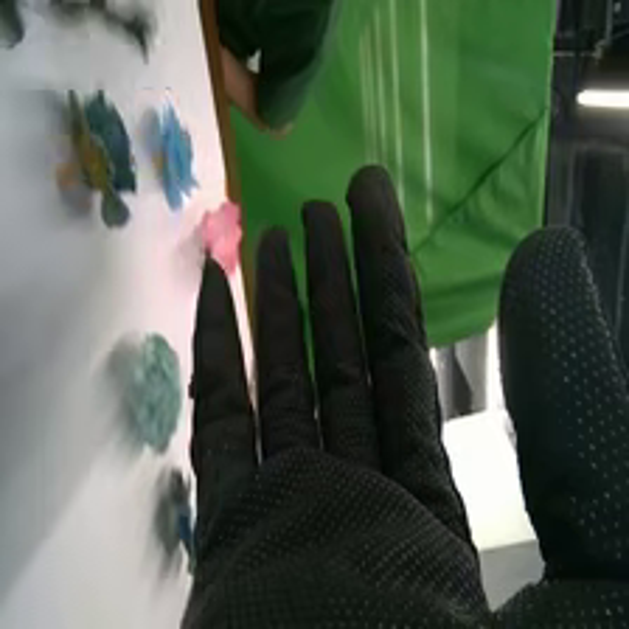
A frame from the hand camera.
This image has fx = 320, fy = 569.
Q: pink flower visible?
A: Yep.
Q: What's the distance between the spot at column 563, row 164 and the spot at column 428, row 248 (feet)? Tell me briefly.
A: Looks like 5.0 feet.
Q: Camera distance of the spot at column 40, row 394 (feet)? Tell me briefly.
A: Estimated at 0.5 feet.
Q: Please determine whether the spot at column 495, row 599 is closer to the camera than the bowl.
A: I can't tell, because I don't see any bowl.
Q: Work out how far the pale green flower is from the camera's viewpoint. Report lengths in feet. Tell me briefly.
A: Around 0.6 feet.
